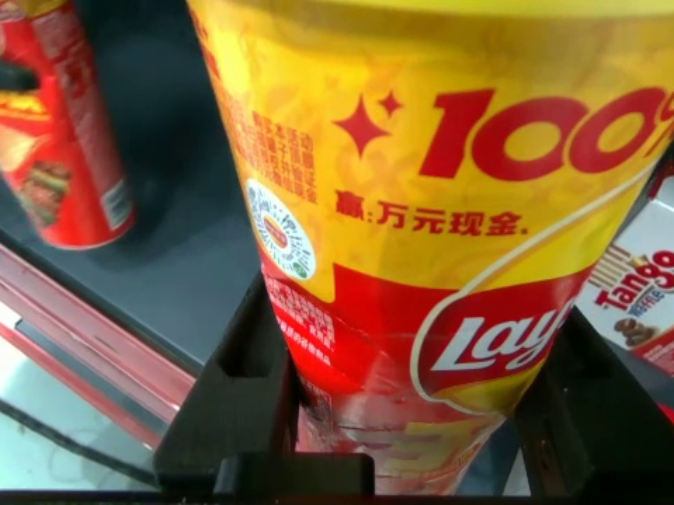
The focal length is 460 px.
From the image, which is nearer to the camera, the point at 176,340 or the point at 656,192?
the point at 656,192

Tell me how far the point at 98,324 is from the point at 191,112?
0.25 metres

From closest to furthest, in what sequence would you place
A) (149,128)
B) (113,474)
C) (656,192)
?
(656,192) → (149,128) → (113,474)

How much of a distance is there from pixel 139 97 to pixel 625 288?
1.682 ft

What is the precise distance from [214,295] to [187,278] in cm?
2.9

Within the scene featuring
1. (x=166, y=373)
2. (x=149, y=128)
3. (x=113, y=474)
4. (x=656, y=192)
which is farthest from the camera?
(x=113, y=474)

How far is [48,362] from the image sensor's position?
1.23 meters

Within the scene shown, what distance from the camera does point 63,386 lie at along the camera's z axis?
125.9cm

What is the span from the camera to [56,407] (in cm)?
123.8

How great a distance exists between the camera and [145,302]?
1.229 feet

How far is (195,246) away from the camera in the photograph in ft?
1.33

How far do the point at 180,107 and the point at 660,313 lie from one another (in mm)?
493

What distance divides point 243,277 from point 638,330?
31.2cm

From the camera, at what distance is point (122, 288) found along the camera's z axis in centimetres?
38.2

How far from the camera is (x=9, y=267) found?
16.25 inches

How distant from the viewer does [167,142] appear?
481 millimetres

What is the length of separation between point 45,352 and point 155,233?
3.432 feet

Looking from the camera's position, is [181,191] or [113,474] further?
[113,474]

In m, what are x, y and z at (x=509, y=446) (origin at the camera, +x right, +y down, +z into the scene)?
(0.118, 0.134, 0.305)

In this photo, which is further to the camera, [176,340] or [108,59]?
[108,59]

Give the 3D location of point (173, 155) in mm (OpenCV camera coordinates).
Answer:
(-164, -98, 470)

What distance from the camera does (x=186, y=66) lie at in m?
0.55

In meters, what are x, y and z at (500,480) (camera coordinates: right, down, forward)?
(0.109, 0.152, 0.296)
